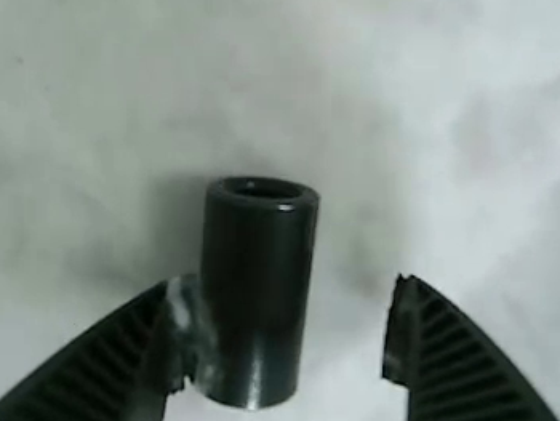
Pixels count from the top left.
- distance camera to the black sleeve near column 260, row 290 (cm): 11.3
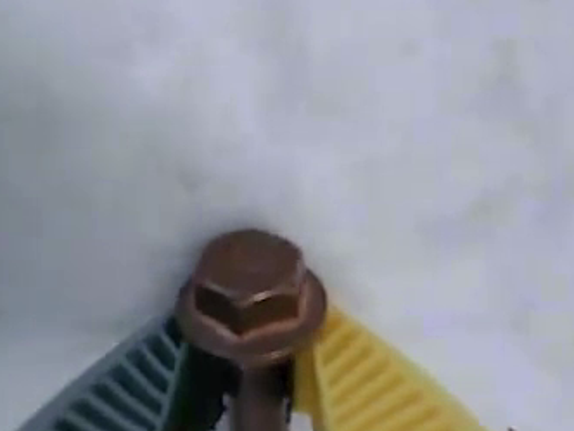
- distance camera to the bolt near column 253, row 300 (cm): 10.7
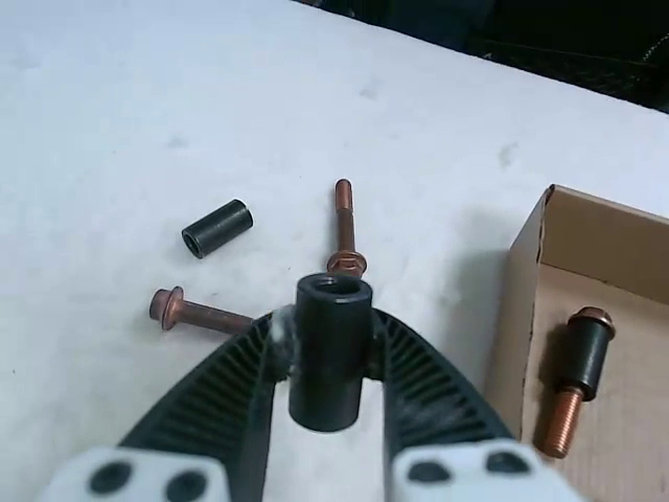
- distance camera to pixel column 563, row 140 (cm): 37.9
